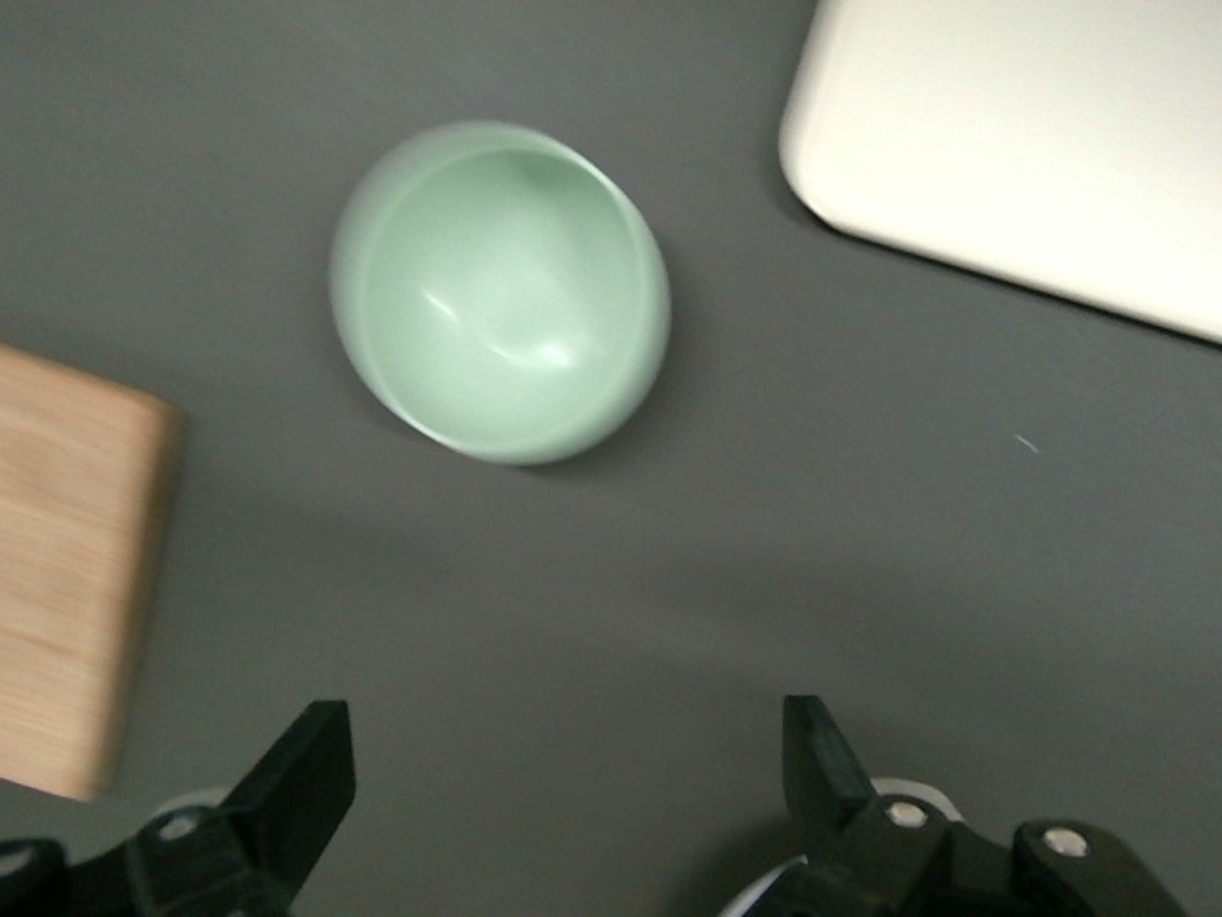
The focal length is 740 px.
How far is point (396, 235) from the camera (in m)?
0.331
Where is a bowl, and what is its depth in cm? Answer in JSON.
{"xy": [501, 293], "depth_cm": 36.4}
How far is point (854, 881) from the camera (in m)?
0.086
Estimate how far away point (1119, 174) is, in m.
0.332
